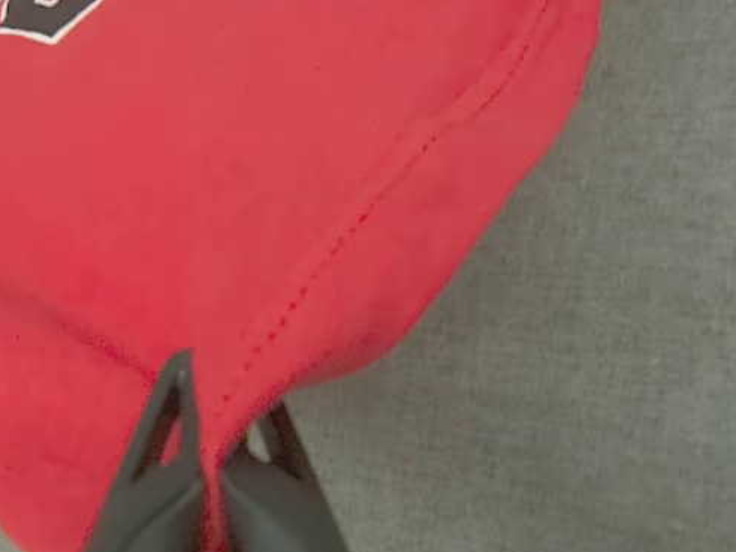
Operator: Determine the distance from the spot at (635,455) to the spot at (322,135). Measure in centimetres.
Robot: 9.8 cm
Operator: What's the depth to the spot at (635,455) (centimetres)?
Robot: 17.6 cm
Operator: what is distance of the spot at (585,398) to the camera
Measure in centimetres.
Robot: 18.3 cm
Operator: How far apart, point to point, are the spot at (246,135) and the spot at (310,75) (centimetres)?
Robot: 2.3 cm
Operator: Is the spot at (310,75) nearer than 10 cm to the camera or not? (Y/N)
Robot: N
Operator: Is the spot at (424,219) more than 30 cm from where the picture was taken? (Y/N)
Robot: N
